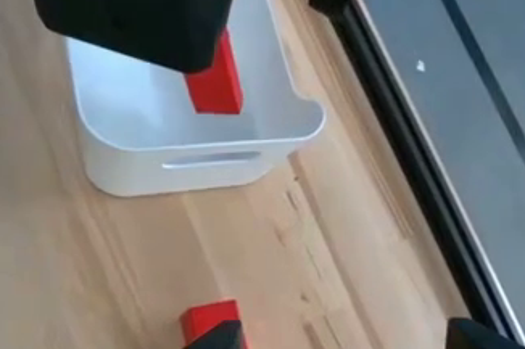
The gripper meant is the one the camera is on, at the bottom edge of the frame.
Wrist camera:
fingertips to the white bin at (160, 150) - 7.6 inches
the red block at (203, 316) horizontal side vs hand - Left
remaining TCP advance to the red block at (203, 316) - 6.8 inches
